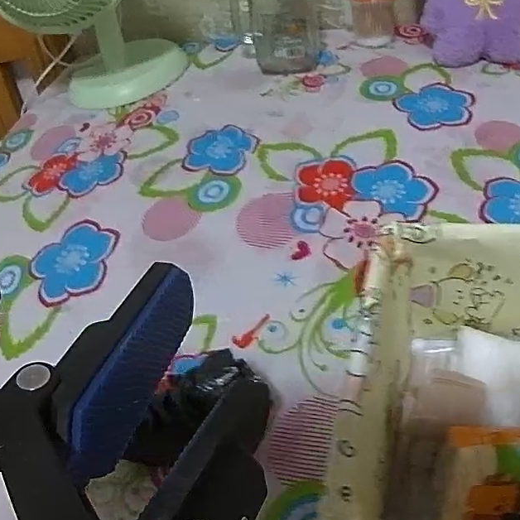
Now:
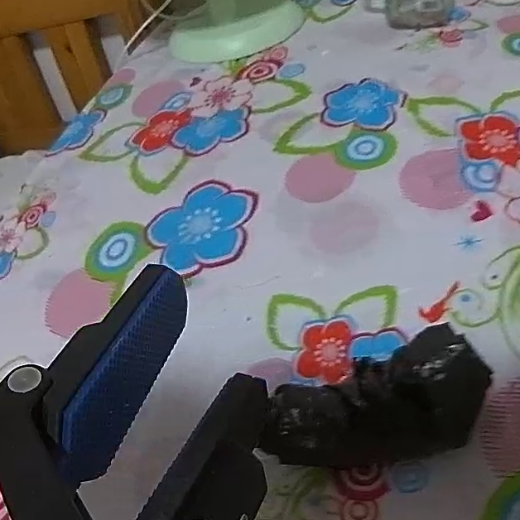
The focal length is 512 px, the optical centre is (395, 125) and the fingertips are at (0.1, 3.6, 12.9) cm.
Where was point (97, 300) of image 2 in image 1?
out of view
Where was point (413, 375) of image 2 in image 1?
[197, 391]
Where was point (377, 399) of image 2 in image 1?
[176, 409]
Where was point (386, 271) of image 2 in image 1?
[211, 302]
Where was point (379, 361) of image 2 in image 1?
[182, 379]
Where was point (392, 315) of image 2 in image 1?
[209, 341]
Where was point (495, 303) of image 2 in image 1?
[298, 334]
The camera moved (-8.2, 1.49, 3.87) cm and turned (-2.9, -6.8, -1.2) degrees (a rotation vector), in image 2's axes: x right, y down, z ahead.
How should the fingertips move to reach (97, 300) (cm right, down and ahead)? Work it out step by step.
Match in image 1: out of view, so can't triangulate
Depth by eye: about 27.9 cm
Right of the camera: about -19.5 cm
Down from the camera: about 11.5 cm
From the fingertips = (right, down, depth) - fingertips = (-19.5, 11.5, 27.9) - (0.1, 3.6, 12.9) = (-19.6, 7.9, 15.0) cm
Between the fingers? no
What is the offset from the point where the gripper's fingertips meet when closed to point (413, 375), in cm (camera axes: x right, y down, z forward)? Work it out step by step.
Match in image 1: (197, 391)
Lens distortion: too large to triangulate
Depth by eye: about 19.9 cm
Right of the camera: about 0.8 cm
Down from the camera: about 10.6 cm
From the fingertips = (right, down, depth) - fingertips = (0.8, 10.6, 19.9) - (0.1, 3.6, 12.9) = (0.7, 7.0, 7.0) cm
Between the fingers? no
